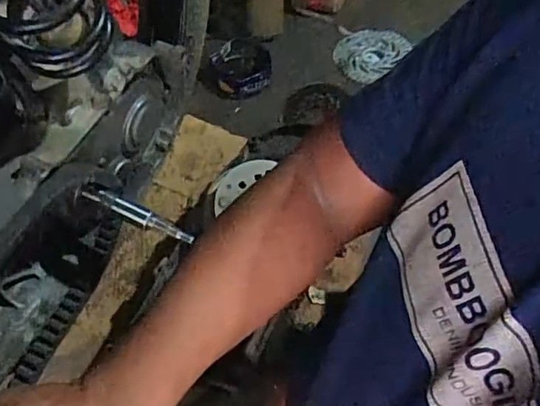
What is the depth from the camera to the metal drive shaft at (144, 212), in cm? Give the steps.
Edges: (85, 186), (193, 242)
Physical span parallel to the image plane ≈ 9.3 cm
Span in pixels = √((193 - 85)² + (242 - 186)²) = 122 px
Focal length ≈ 520 px
Depth = focal length × physical span / span in pixels = 520 × 9.3 / 122 = 39.6 cm
